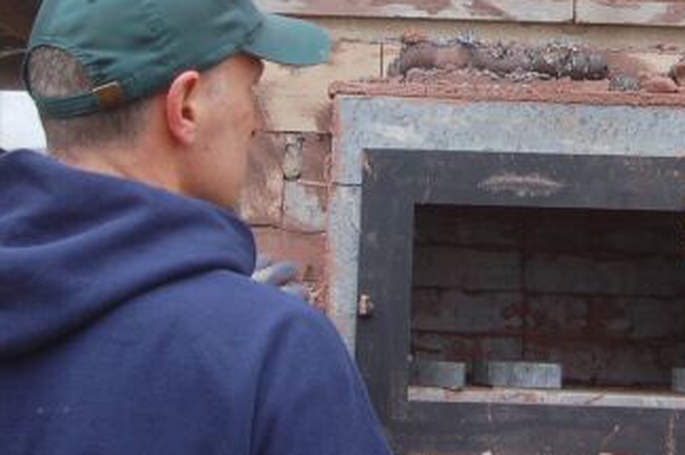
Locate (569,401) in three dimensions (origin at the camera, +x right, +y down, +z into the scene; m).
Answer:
(0.44, 0.33, 2.89)

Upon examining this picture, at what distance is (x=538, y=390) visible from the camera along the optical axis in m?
2.97

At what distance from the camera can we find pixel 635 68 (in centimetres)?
301

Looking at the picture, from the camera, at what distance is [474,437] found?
9.46ft

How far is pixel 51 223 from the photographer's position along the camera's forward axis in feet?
4.65

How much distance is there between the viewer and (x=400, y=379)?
2.89m

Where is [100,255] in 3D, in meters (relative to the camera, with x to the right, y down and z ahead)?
(-0.22, 0.02, 1.37)

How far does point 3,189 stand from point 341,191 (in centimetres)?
149

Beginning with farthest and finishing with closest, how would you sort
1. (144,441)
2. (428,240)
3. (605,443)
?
(428,240) > (605,443) > (144,441)

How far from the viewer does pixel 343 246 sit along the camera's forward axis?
9.58 ft

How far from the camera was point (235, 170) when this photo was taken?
156cm

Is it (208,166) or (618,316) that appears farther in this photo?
(618,316)

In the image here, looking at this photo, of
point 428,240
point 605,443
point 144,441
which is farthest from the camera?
point 428,240

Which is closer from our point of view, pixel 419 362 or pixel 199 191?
pixel 199 191

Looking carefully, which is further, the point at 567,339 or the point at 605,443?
the point at 567,339

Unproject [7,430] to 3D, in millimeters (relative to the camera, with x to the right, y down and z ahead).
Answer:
(-298, 180, 1382)

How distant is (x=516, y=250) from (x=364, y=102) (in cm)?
70

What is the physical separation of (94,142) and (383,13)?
1.63 metres

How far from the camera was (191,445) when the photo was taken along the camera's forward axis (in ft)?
4.34

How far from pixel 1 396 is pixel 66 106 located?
30 centimetres

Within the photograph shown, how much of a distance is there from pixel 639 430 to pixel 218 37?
5.29ft

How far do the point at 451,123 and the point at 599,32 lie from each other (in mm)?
404

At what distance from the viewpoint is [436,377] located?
3.05 m
